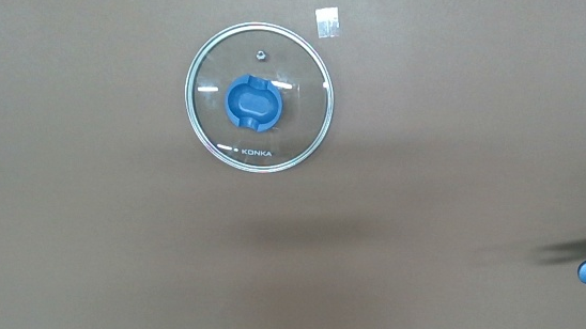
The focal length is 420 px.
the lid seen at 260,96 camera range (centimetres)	44.7
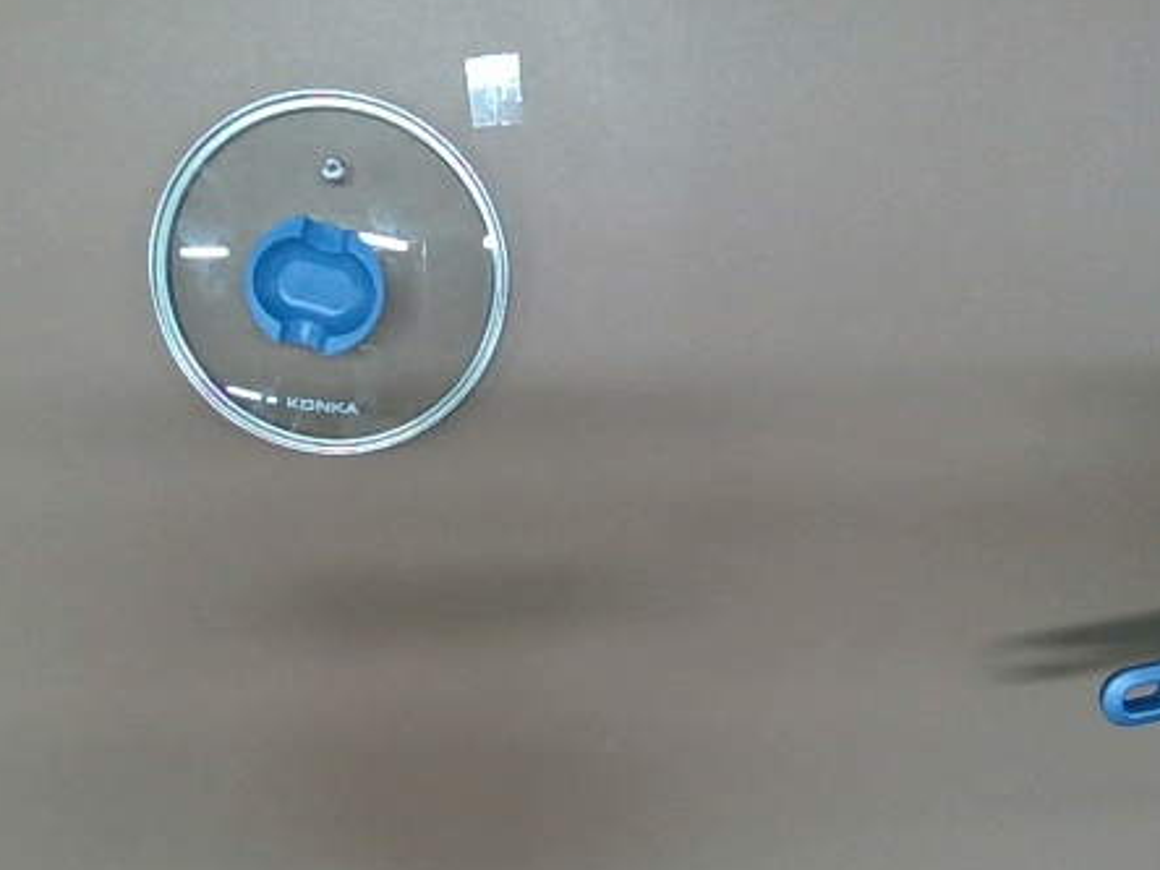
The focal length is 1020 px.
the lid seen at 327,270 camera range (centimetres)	45.1
